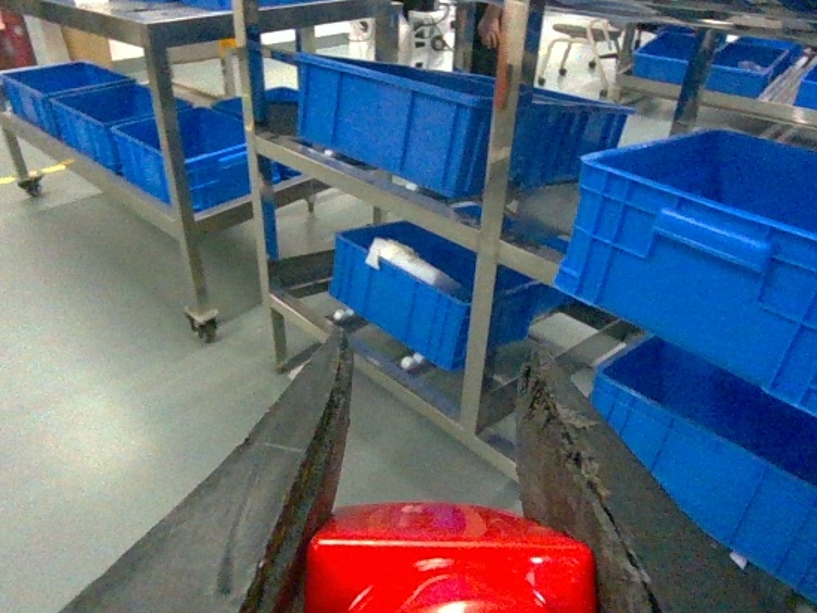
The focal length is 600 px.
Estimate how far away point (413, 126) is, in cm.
103.1
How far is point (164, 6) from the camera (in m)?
1.622
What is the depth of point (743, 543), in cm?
91.3
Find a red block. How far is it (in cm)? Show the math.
Position in the image: (450, 561)
Endpoints: (306, 557), (592, 557)
Apparent span = 592 − 306 = 286 px
Actual span ≈ 3.3 cm
Distance from the camera = focal length × actual span / apparent span = 600 × 3.3 / 286 = 6.9 cm
